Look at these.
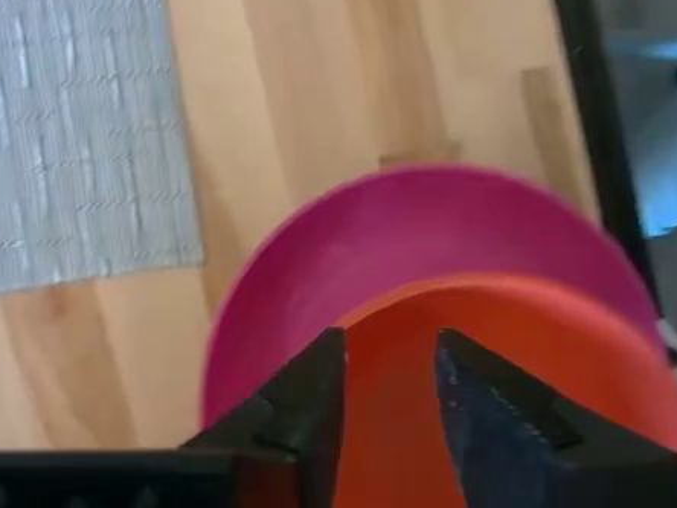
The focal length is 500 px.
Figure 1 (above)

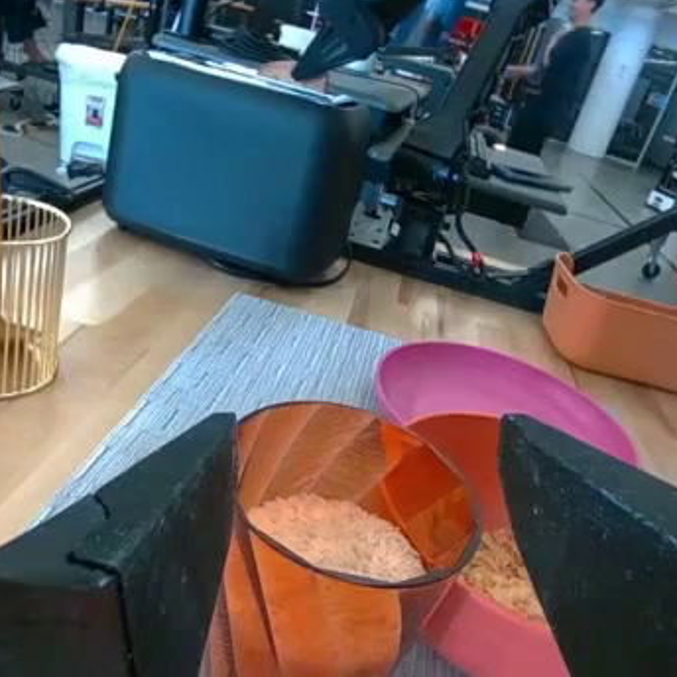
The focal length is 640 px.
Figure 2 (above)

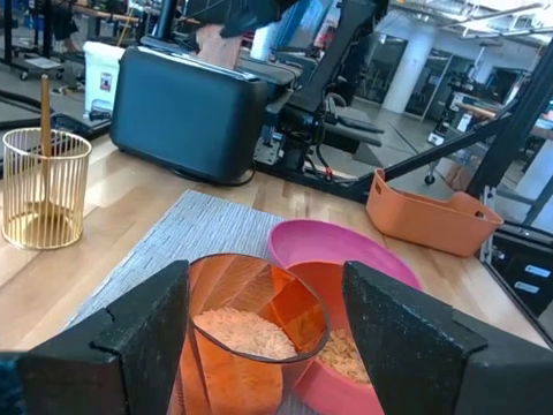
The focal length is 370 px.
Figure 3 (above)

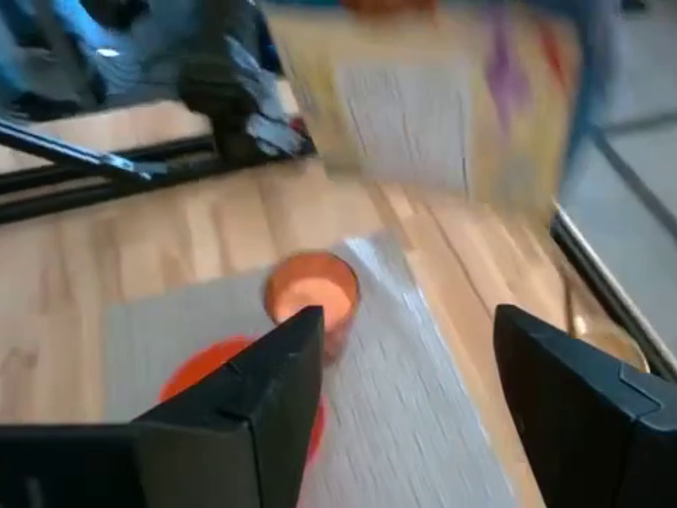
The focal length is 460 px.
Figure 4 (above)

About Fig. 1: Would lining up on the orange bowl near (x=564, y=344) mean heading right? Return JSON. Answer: {"answer": true}
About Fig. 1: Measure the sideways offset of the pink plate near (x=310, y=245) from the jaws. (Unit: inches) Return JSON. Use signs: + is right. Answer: {"right_in": -1.0}
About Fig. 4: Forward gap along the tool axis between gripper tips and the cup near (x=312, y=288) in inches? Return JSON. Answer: {"answer_in": 13.0}
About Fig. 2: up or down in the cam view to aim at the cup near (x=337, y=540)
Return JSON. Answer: {"answer": "down"}
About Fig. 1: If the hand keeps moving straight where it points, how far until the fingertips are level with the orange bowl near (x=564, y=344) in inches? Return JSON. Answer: {"answer_in": 3.7}
